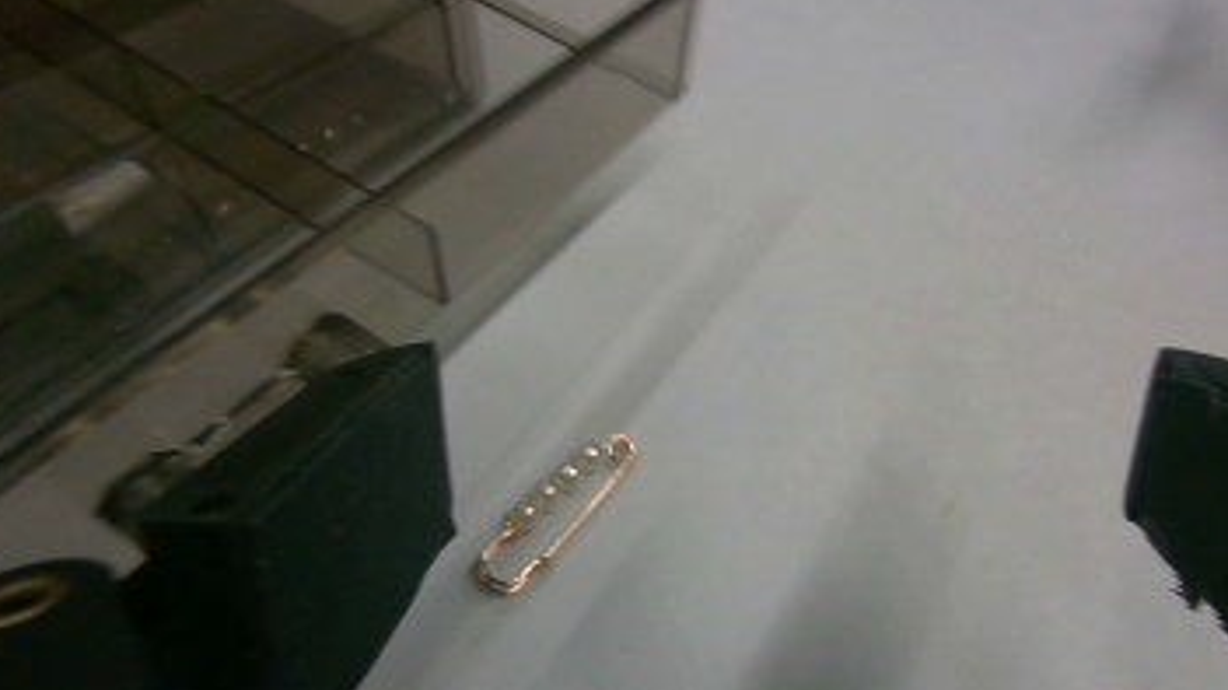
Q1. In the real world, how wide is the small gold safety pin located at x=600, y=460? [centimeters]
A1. 1.1 cm

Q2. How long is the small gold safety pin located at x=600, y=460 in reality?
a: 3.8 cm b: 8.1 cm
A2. a

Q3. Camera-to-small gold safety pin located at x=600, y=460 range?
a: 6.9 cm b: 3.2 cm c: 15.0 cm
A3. c

